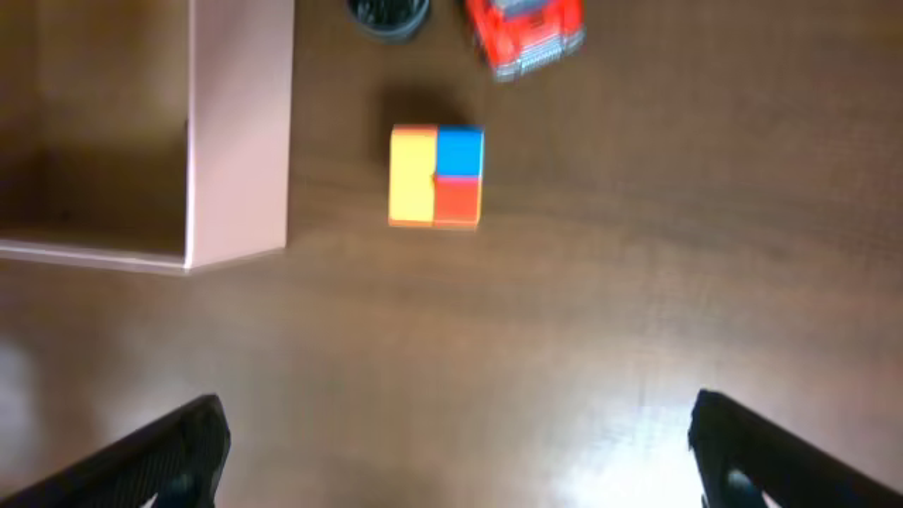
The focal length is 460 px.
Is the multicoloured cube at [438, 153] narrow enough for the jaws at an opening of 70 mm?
yep

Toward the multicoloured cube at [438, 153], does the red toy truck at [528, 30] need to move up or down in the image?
down

